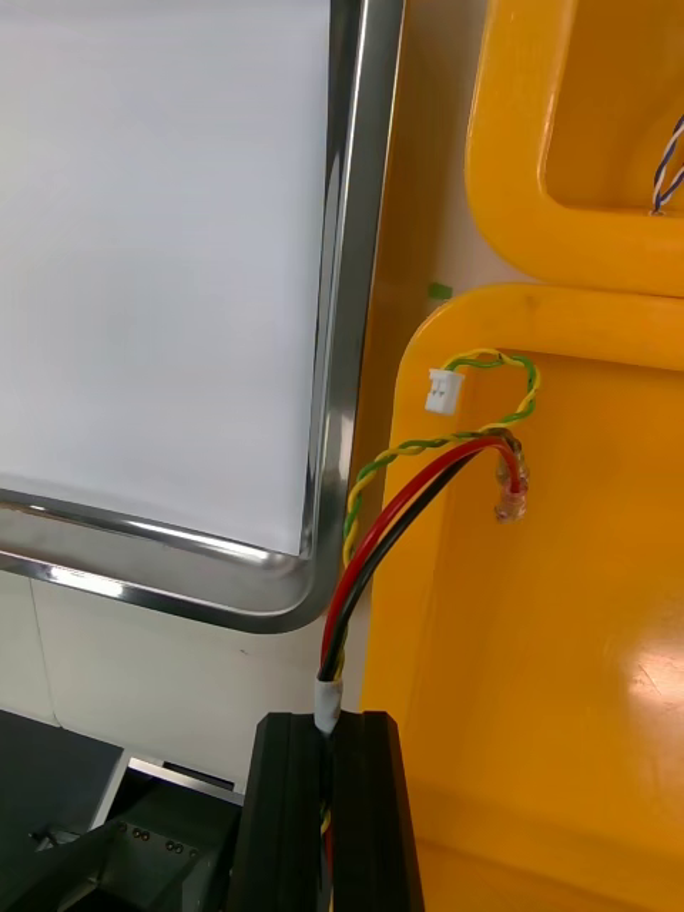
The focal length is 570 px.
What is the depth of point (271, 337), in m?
0.211
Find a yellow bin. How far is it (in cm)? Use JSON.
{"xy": [537, 707], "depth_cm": 24.3}
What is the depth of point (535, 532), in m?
0.214
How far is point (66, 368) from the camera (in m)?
0.240
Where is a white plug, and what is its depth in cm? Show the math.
Location: (445, 391)
Edges: (441, 413), (447, 371)
Apparent size = √((447 - 441)² + (413 - 371)²) = 42 px
Real size ≈ 1.1 cm
Depth = focal length × real size / apparent size = 570 × 1.1 / 42 = 14.9 cm
